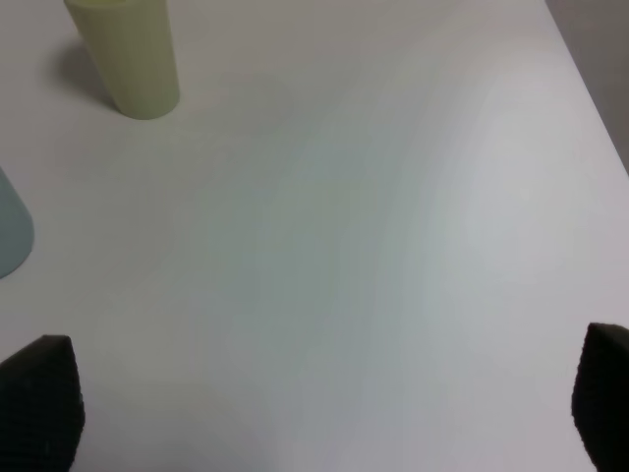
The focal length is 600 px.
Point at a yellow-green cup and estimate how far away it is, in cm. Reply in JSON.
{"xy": [129, 54], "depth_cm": 42.2}
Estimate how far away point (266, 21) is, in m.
0.586
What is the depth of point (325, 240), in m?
0.428
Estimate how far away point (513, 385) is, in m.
0.370
